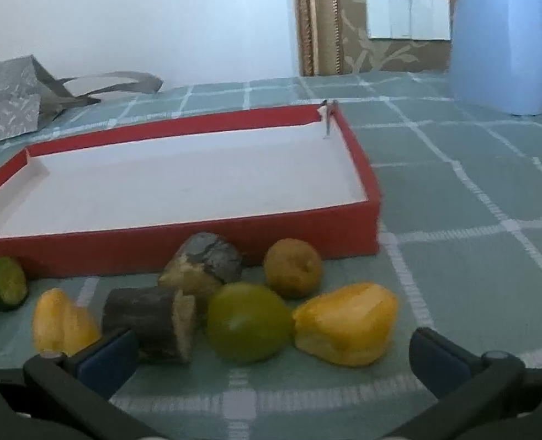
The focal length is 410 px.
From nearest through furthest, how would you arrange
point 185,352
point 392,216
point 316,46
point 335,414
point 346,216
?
1. point 335,414
2. point 185,352
3. point 346,216
4. point 392,216
5. point 316,46

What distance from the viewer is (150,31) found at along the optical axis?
748 mm

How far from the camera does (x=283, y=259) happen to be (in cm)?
19.8

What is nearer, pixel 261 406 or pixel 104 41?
pixel 261 406

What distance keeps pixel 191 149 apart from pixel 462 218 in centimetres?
24.6

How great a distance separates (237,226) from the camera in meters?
0.210

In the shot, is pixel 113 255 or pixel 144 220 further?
pixel 144 220

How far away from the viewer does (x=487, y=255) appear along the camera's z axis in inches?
8.69

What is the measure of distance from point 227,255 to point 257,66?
2.279 ft

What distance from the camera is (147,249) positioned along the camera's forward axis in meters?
0.220

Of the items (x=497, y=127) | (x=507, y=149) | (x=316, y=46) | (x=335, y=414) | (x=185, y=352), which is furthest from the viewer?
(x=316, y=46)

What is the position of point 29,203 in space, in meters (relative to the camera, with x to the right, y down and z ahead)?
(-0.217, -0.016, 0.325)

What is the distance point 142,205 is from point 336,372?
0.201m

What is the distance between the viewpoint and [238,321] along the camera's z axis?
0.163m

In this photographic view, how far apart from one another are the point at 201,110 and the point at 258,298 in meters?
0.403

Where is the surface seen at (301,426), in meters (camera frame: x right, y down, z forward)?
(0.011, 0.077, 0.141)

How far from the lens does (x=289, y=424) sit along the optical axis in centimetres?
14.1

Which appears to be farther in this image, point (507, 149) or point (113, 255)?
point (507, 149)

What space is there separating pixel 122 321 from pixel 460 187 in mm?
258

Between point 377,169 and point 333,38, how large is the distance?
0.467 m

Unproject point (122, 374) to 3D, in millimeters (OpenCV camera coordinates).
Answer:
(-45, 47, 113)

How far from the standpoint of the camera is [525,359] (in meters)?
0.153

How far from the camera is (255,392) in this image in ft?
0.512
